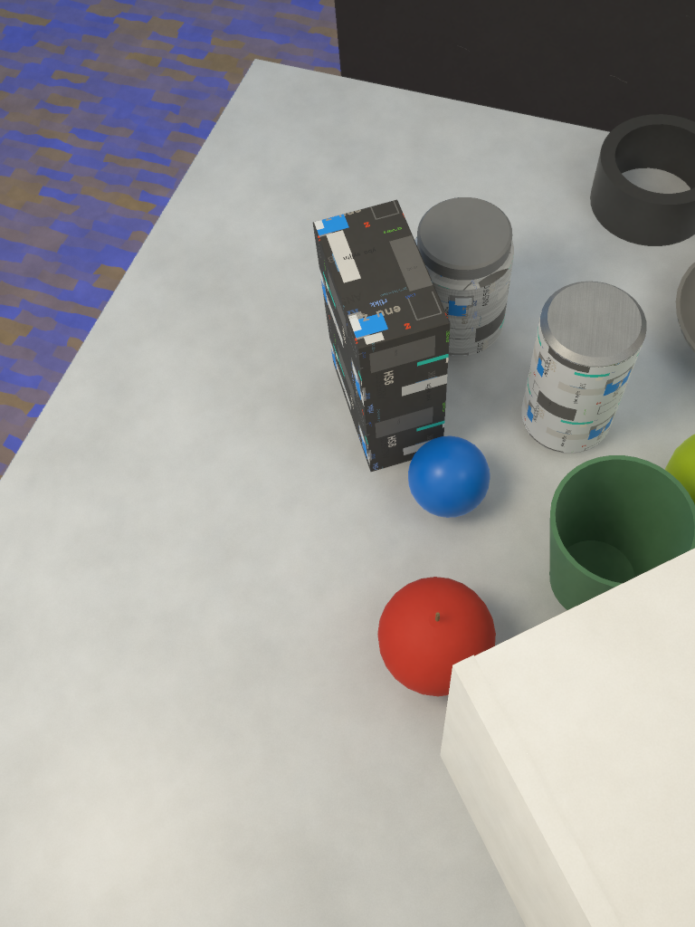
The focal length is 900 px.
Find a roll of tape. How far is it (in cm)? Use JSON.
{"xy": [637, 205], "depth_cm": 70.6}
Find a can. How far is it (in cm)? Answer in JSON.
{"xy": [581, 365], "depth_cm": 55.4}
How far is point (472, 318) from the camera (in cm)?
65.3
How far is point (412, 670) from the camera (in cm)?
53.7
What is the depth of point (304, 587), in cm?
62.3
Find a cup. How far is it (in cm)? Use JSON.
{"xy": [614, 525], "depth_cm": 59.9}
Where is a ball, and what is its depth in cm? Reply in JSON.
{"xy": [449, 476], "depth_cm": 59.5}
